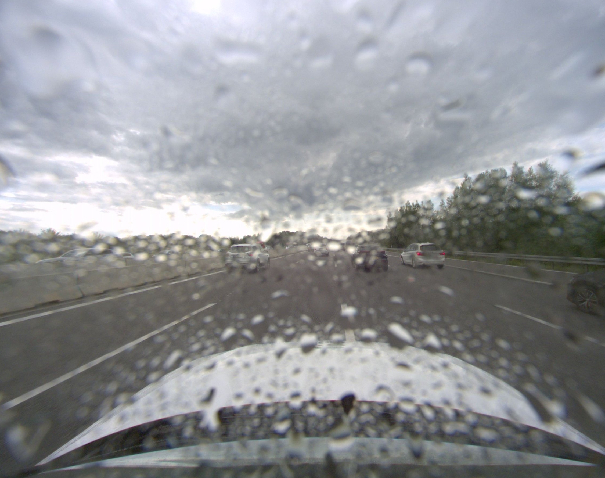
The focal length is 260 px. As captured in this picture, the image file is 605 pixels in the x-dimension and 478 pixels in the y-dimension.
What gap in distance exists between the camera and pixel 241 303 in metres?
7.08

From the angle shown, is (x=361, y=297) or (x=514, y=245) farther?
(x=514, y=245)

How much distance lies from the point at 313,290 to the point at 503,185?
83.0 feet

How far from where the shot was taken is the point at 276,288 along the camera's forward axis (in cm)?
946

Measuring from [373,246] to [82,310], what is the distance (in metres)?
11.0

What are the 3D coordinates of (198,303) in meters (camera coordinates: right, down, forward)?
(-2.79, 1.72, 7.25)

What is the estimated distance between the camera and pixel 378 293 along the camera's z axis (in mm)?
8032

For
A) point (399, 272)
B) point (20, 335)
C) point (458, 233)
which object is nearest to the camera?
point (20, 335)

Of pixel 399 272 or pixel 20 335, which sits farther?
pixel 399 272

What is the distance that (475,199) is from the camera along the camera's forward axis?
26104 millimetres

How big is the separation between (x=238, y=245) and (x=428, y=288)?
901cm

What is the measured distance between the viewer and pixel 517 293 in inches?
290

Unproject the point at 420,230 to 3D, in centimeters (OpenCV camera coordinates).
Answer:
(2478, -179, 5279)

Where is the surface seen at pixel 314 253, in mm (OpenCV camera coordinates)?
(1685, 1923, 34034)

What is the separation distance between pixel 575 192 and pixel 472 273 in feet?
58.2

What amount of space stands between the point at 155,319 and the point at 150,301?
7.10ft

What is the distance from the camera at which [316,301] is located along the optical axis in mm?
7239

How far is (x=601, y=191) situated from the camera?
13.4 metres

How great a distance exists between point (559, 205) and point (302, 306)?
27733 mm

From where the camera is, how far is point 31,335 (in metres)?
5.04

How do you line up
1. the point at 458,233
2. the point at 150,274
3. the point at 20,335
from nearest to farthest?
1. the point at 20,335
2. the point at 150,274
3. the point at 458,233

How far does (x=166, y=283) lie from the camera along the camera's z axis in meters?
11.7
